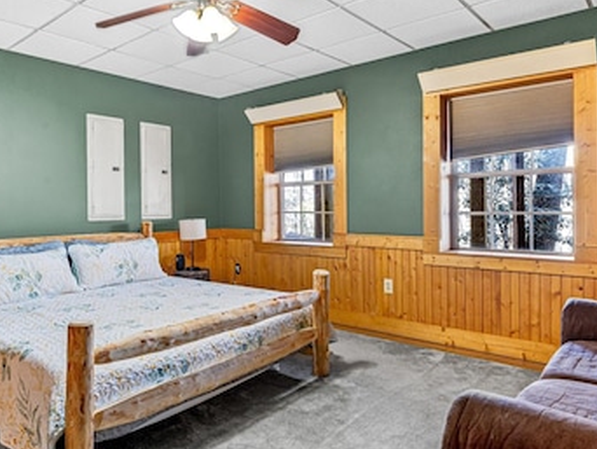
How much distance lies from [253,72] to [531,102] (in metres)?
2.55

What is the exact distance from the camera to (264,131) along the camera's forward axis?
18.1 ft

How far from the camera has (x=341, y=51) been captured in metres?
4.32

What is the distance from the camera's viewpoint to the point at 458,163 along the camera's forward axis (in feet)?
14.4

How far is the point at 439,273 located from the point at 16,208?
381 centimetres

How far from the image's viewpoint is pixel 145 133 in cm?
507

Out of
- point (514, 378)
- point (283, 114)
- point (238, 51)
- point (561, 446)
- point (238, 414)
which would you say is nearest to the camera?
point (561, 446)

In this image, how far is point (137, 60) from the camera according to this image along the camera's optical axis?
433cm

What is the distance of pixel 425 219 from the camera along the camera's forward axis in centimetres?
435

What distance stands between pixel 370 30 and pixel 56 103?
2923mm

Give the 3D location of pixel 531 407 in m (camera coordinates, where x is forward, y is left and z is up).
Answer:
(1.29, -0.60, -0.48)

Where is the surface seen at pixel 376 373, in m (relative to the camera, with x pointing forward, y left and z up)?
(3.59, -0.56, -1.11)

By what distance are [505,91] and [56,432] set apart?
4.01 metres

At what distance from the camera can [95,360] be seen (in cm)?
195

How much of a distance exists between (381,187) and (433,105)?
0.87 metres

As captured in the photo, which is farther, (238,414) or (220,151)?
(220,151)

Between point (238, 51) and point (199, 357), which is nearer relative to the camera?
point (199, 357)

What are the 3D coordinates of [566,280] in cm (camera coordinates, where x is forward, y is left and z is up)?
(373, -197, -42)

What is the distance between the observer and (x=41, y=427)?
1.87 meters

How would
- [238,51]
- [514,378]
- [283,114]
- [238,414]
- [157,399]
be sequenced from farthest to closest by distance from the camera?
[283,114], [238,51], [514,378], [238,414], [157,399]

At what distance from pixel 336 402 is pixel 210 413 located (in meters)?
0.79

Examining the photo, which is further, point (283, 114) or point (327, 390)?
point (283, 114)

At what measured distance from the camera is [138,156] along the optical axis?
5.01 m
